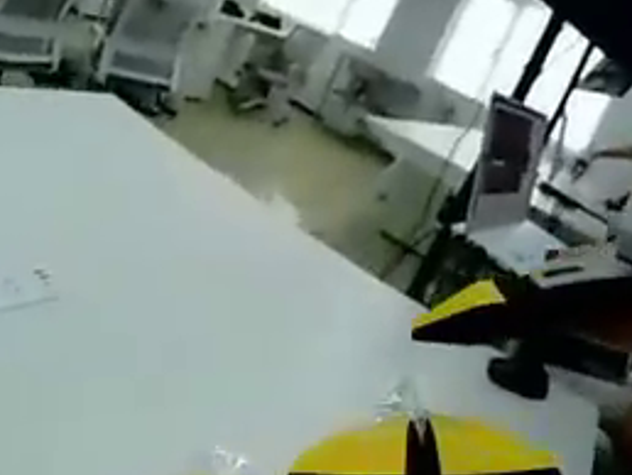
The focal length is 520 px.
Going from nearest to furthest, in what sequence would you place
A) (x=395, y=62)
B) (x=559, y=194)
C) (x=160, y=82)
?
(x=559, y=194)
(x=160, y=82)
(x=395, y=62)

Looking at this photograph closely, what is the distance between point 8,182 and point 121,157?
0.256 m

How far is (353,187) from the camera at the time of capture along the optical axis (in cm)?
393.1

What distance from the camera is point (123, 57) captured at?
108.37 inches

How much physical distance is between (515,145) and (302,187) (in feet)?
8.682

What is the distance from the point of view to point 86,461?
352mm

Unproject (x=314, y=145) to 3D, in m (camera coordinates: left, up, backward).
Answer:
(0.018, 0.802, -4.532)

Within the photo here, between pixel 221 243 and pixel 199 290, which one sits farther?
pixel 221 243

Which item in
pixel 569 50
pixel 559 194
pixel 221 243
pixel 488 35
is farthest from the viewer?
pixel 488 35

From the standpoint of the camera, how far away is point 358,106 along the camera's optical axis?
193.88 inches

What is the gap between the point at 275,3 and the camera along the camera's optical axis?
17.597 ft

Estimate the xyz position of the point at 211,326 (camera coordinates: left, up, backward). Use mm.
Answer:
(119, -101, -574)

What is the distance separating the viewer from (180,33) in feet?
9.602

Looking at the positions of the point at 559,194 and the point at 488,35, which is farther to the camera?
the point at 488,35

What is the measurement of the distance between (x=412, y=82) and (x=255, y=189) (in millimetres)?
2321

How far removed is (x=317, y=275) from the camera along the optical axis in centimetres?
77.6

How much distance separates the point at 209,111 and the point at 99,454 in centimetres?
410.6

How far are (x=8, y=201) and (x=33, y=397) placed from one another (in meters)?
0.323

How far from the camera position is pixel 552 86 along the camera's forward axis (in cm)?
414.5

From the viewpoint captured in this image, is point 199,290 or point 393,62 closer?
point 199,290

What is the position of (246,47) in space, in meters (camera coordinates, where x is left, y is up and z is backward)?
(0.706, 1.752, -4.648)

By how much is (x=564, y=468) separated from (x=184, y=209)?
0.647 metres

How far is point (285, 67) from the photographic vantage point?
4801mm
